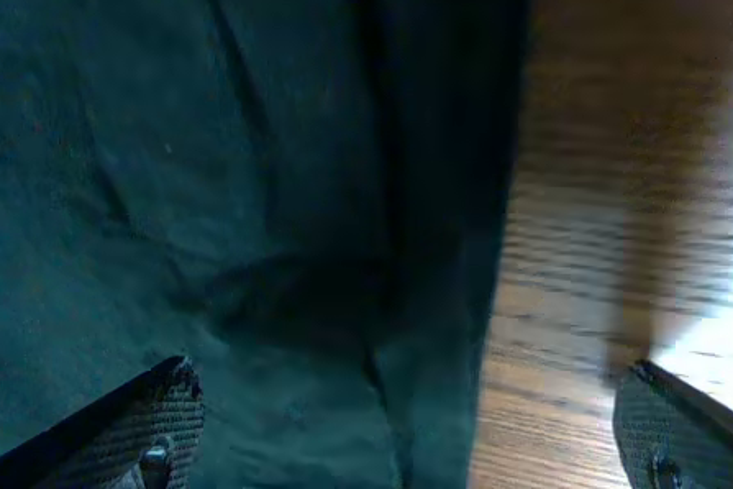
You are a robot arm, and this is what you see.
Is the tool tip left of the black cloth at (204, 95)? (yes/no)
No
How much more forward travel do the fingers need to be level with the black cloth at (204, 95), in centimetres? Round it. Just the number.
2
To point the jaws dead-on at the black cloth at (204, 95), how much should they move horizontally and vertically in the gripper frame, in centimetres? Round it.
4 to the left; 5 up
